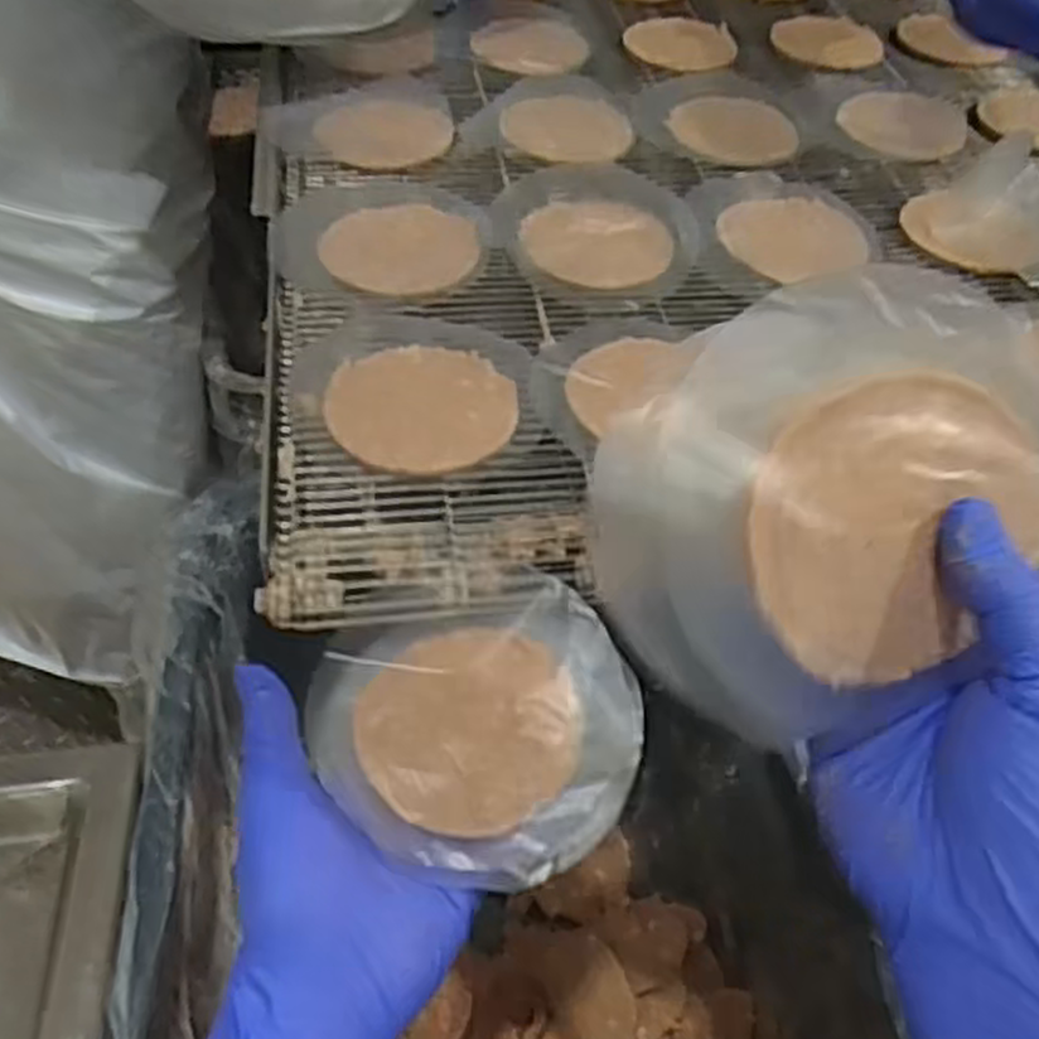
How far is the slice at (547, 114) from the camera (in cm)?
64.3
